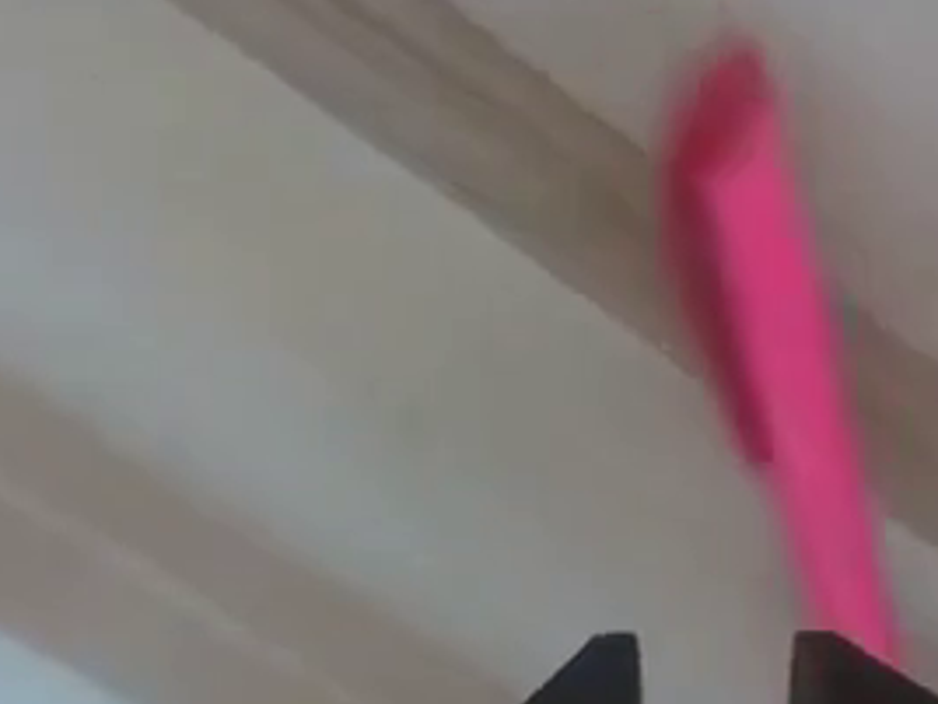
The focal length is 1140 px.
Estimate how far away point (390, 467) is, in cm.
15.4
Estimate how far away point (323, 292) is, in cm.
14.6
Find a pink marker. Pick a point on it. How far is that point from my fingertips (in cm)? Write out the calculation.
Where the fingertips would meet: at (718, 677), depth ≈ 10.9 cm
Pink marker: at (771, 404), depth ≈ 14.5 cm
Ahead = object depth − fingertip depth = 14.5 − 10.9 = 3.6 cm
Right of the fingertips ≈ 1.0 cm
Down from the fingertips ≈ -2.8 cm
Distance = √(ahead² + right² + down²) = √(3.6² + 1.0² + (-2.8)²) = 4.7 cm
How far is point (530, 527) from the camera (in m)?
0.156
